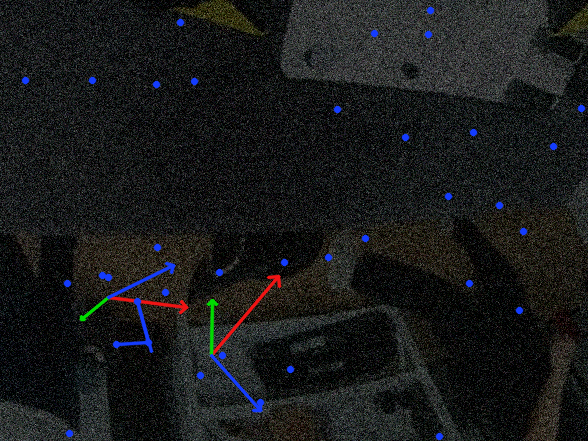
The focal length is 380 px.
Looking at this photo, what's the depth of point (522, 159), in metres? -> 0.40
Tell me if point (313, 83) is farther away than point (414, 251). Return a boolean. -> False
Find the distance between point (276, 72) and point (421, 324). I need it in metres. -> 2.68
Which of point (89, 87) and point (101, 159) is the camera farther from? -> point (101, 159)
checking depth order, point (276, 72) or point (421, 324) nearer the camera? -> point (276, 72)
